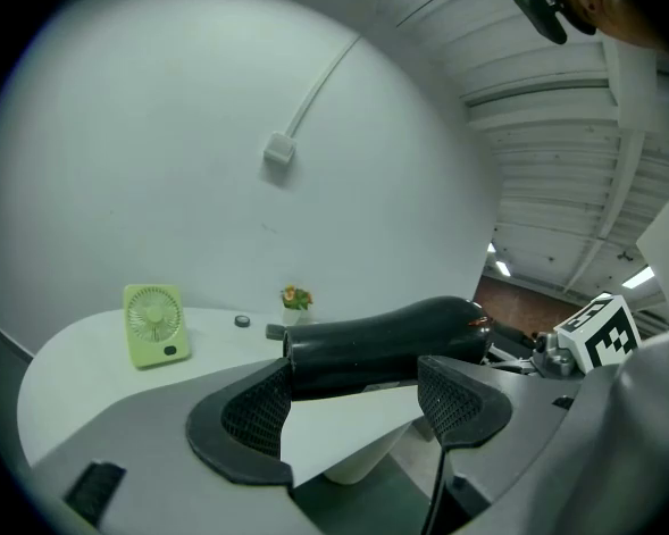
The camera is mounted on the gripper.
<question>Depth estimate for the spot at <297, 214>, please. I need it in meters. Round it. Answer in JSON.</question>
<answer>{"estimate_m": 0.60}</answer>
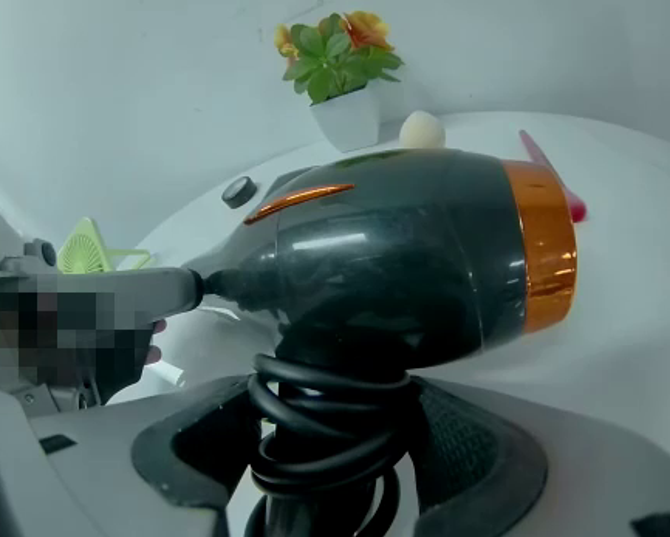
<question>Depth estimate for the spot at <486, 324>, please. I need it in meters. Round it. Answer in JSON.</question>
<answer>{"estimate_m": 0.08}</answer>
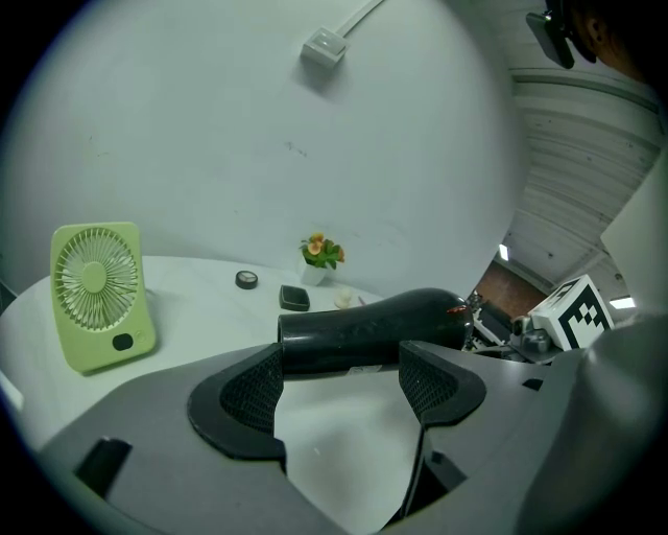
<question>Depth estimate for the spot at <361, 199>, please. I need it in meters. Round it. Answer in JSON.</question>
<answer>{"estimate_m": 0.43}</answer>
